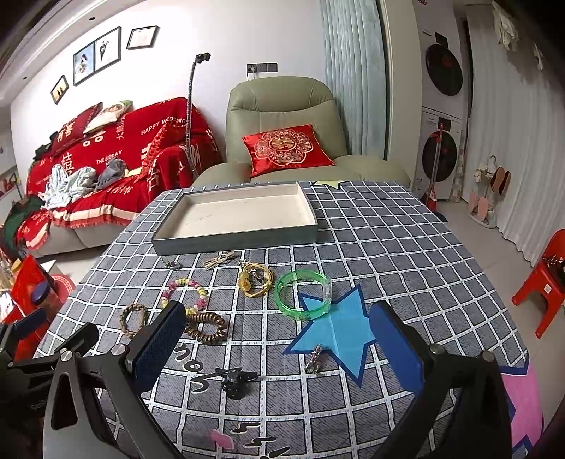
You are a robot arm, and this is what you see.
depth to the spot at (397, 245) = 34.3 cm
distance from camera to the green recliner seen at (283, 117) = 123.7 cm
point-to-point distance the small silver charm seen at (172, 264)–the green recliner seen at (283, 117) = 125.0 cm
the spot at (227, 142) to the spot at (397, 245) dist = 129.0 cm
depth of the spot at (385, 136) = 111.1 cm
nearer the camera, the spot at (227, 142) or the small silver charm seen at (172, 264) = the small silver charm seen at (172, 264)
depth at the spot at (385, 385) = 16.1 cm
